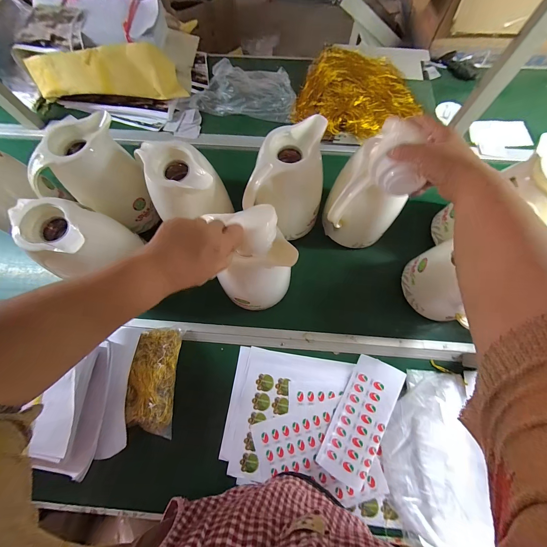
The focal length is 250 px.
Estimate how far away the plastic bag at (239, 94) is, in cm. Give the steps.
Edges: (196, 94), (292, 111)
True size ≈ 28.2 cm
Size in the image = √((292 - 196)² + (111 - 94)²) = 97 px
Depth = focal length · true size / size in the image = 250 · 28.2 / 97 = 72.7 cm
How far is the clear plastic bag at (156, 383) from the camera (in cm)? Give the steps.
Edges: (158, 328), (147, 432)
True size ≈ 20.8 cm
Size in the image = √((158 - 147)² + (432 - 328)²) = 105 px
Depth = focal length · true size / size in the image = 250 · 20.8 / 105 = 49.5 cm
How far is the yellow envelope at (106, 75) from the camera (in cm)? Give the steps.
Edges: (27, 70), (176, 71)
True size ≈ 38.6 cm
Size in the image = √((176 - 27)² + (71 - 70)²) = 149 px
Depth = focal length · true size / size in the image = 250 · 38.6 / 149 = 64.8 cm
